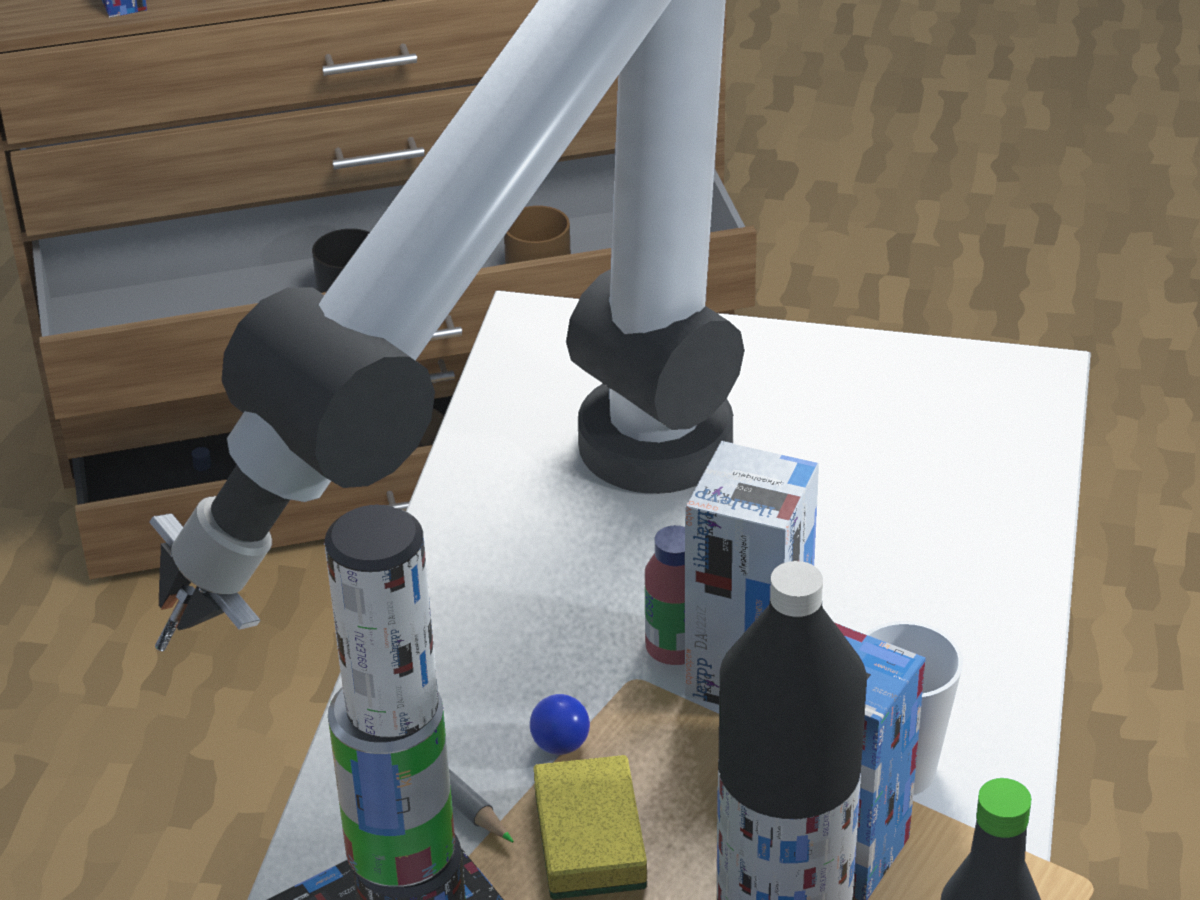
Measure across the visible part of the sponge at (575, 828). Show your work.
True size ≈ 6.5 cm
Opposite edges: (541, 833), (638, 820)
Size in pixels = sqrt((638 - 541)^2 + (833 - 820)^2) = 98 px
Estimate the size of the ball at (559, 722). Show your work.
True size ≈ 4.2 cm
Opposite edges: (559, 694), (559, 754)
Size in pixels = 754 - 694 = 60 px
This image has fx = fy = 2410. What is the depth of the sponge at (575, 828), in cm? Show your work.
Depth = focal length * true size / size in pixels = 2410 * 6.5 / 98 = 159.8 cm
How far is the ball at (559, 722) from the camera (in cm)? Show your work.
Depth = focal length * true size / size in pixels = 2410 * 4.2 / 60 = 168.7 cm
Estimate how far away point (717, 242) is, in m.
2.836
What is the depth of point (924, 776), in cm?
166.1
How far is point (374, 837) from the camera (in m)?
1.396
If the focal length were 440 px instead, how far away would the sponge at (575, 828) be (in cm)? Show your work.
Depth = focal length * true size / size in pixels = 440 * 6.5 / 98 = 29.2 cm
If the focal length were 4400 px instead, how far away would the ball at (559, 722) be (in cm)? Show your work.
Depth = focal length * true size / size in pixels = 4400 * 4.2 / 60 = 308.0 cm
